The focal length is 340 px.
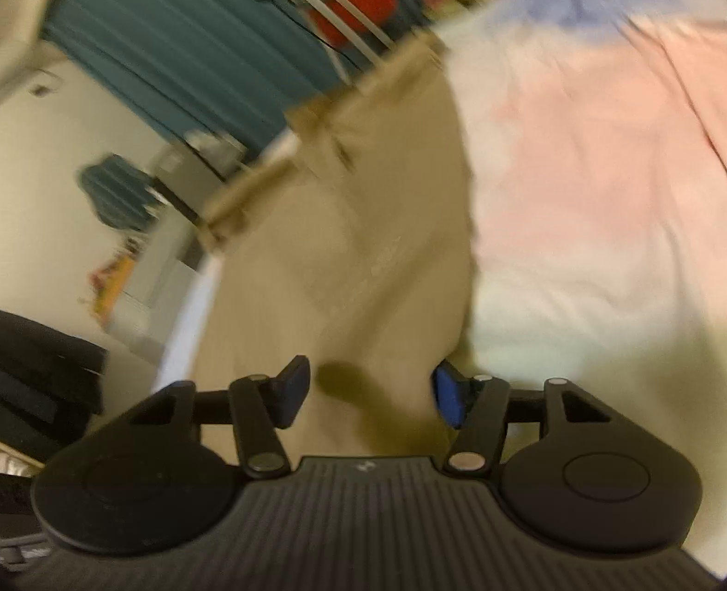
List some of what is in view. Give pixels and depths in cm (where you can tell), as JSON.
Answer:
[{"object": "tan garment", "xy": [362, 225]}, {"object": "pastel sheet", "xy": [592, 179], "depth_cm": 16.3}]

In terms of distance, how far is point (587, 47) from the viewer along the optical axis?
202mm

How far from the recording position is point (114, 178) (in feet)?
4.734

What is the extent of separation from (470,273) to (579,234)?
6.9cm

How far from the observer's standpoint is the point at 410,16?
3.549 feet

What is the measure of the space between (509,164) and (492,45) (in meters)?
0.218

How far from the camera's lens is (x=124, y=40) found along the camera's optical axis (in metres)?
1.226

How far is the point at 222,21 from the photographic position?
122.4cm

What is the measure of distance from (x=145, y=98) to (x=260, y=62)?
0.903 metres

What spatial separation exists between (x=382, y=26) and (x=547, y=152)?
120.8 cm

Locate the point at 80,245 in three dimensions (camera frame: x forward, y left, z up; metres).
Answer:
(1.190, 1.336, 0.221)

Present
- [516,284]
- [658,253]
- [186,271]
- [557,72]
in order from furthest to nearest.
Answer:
[186,271]
[557,72]
[516,284]
[658,253]

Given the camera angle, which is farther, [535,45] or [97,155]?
[97,155]

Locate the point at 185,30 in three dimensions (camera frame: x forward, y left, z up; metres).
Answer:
(1.247, 0.986, 1.430)

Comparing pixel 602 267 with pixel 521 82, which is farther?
pixel 521 82

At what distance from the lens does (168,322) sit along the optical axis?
116.1 cm

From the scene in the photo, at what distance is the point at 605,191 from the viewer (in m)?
0.154

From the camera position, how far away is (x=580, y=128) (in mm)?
183
